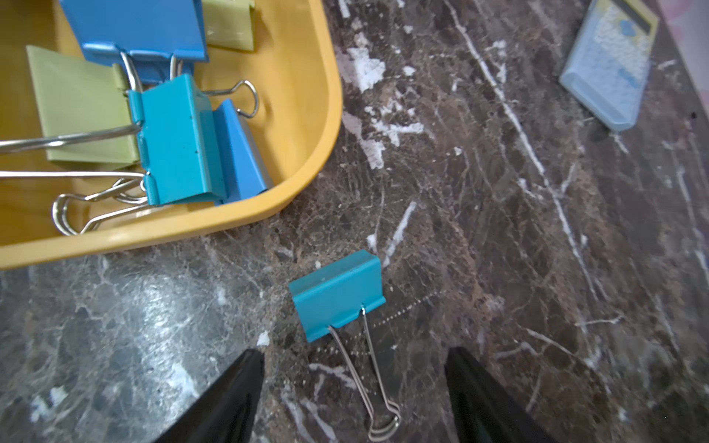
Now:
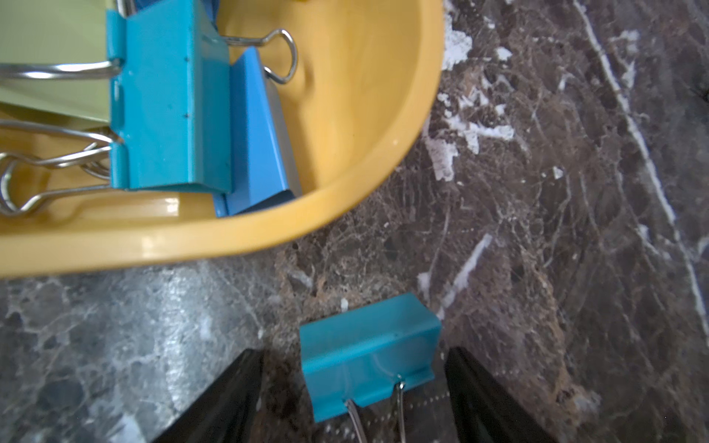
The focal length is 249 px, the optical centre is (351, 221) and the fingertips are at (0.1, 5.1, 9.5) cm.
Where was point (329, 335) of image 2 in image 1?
[309, 280]
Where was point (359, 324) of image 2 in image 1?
[329, 270]
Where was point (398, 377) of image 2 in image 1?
[361, 305]
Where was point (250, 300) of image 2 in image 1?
[250, 272]
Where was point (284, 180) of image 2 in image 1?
[262, 183]
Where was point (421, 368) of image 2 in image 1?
[376, 297]
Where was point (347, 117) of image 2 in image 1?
[300, 134]
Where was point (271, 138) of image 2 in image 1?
[249, 156]
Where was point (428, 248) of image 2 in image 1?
[372, 217]
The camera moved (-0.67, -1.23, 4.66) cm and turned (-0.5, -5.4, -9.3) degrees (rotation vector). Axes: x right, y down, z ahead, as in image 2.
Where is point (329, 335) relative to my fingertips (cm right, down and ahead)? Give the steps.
Same point in image 1: (309, 280)
Lens distortion: small
With the camera's turn undone = (309, 280) rotated by (0.5, 5.4, 9.3) degrees = (324, 271)
Shift in y = 271 - 335 = -64 px
Pixels from centre = 271 - 221 = 50 px
Depth = (focal length × move down - pixels from centre × move ahead) / shift = (249 × (-1.23) - 50 × 4.66) / (-64) = (-306.27 - 233) / (-64) = -539.27 / (-64) = 8.4 cm
Right of the camera ≈ -0.7 cm
Down from the camera ≈ 3.6 cm
Offset = (right, down, depth) - fingertips = (-0.7, 3.6, 8.4) - (0.1, 5.1, 9.5) = (-0.8, -1.5, -1.1) cm
If I closed now, would that point be between the fingertips? no
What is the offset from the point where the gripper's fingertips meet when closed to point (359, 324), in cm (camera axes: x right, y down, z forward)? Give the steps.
Same point in image 1: (329, 270)
Lens distortion: small
With the camera's turn undone = (329, 270) rotated by (0.5, 5.4, 9.3) degrees = (345, 265)
Shift in y = 265 - 324 = -59 px
Pixels from centre = 265 - 221 = 44 px
Depth = (focal length × move down - pixels from centre × move ahead) / shift = (249 × (-1.23) - 44 × 4.66) / (-59) = (-306.27 - 205.04) / (-59) = -511.31 / (-59) = 8.7 cm
Right of the camera ≈ 0.3 cm
Down from the camera ≈ 3.3 cm
Offset = (right, down, depth) - fingertips = (0.3, 3.3, 8.7) - (0.1, 5.1, 9.5) = (0.2, -1.8, -0.8) cm
If I closed now, would that point be between the fingertips? no
